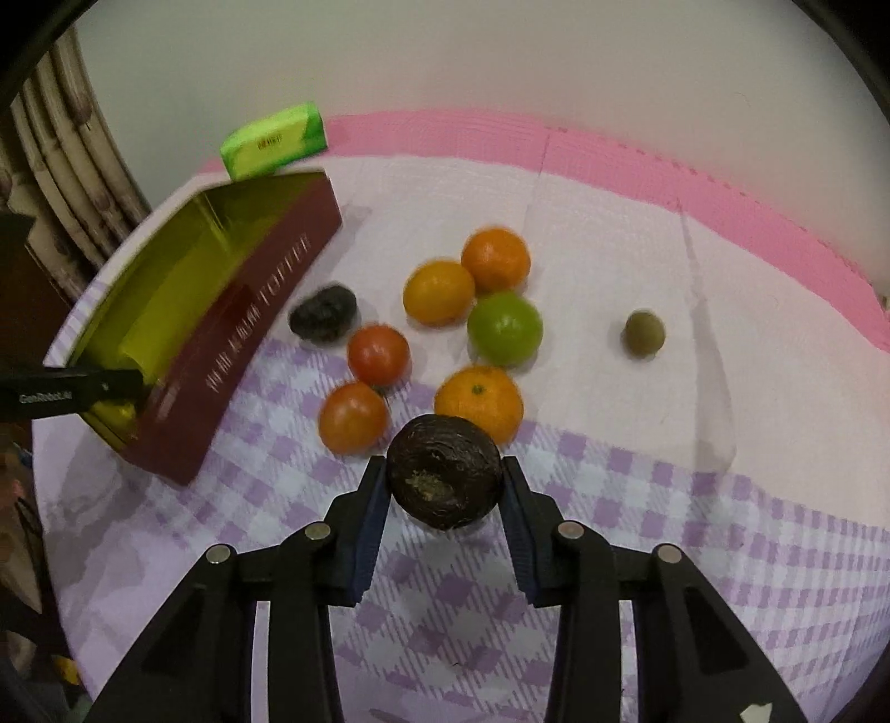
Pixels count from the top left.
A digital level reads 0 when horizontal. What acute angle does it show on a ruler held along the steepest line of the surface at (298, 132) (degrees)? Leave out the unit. 89
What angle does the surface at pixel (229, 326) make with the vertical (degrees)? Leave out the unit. 1
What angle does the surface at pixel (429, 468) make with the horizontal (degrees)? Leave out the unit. 33
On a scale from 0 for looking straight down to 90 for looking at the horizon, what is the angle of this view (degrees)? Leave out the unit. 32
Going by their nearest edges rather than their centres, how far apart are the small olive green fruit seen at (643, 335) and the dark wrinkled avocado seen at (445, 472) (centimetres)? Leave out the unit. 10.6
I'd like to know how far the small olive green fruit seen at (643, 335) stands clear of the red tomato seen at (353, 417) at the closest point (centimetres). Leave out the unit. 12.8
